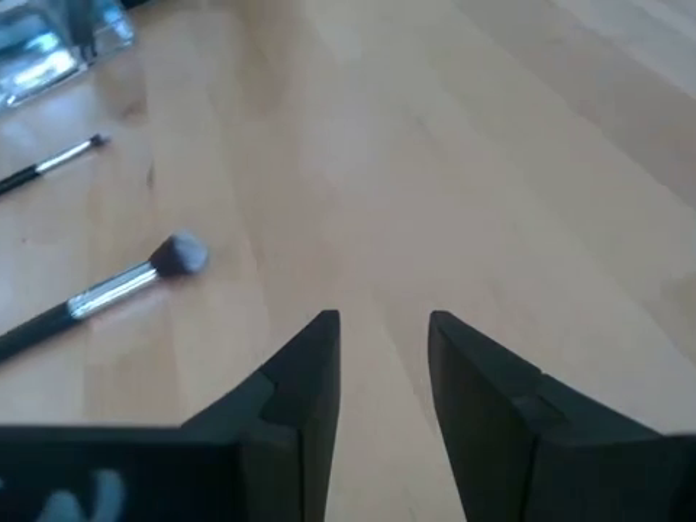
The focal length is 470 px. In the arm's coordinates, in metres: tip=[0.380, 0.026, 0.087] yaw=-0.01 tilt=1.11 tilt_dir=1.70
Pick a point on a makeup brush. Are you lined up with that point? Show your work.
Makeup brush: pixel (177, 260)
Where the gripper would land, going straight down: (427, 451)
Offset right in the picture ≈ -0.112 m
Offset up in the picture ≈ 0.100 m
Picture right, in the arm's axes = (cos(yaw), sin(yaw)) = (cos(-0.01), sin(-0.01)) = (1.000, -0.010)
Picture up, in the arm's axes = (-sin(yaw), cos(yaw)) = (0.010, 1.000)
Move = offset right × picture right + offset up × picture up = -0.112 × (1.000, -0.010) + 0.100 × (0.010, 1.000) = (-0.111, 0.101) m
New position = tip + move = (0.380, 0.026) + (-0.111, 0.101) = (0.269, 0.127) m
Distance to move = √((-0.111)² + 0.101²) = 0.150 m
Lined up (within 0.02 m)? 0.150 ≥ 0.02, so no
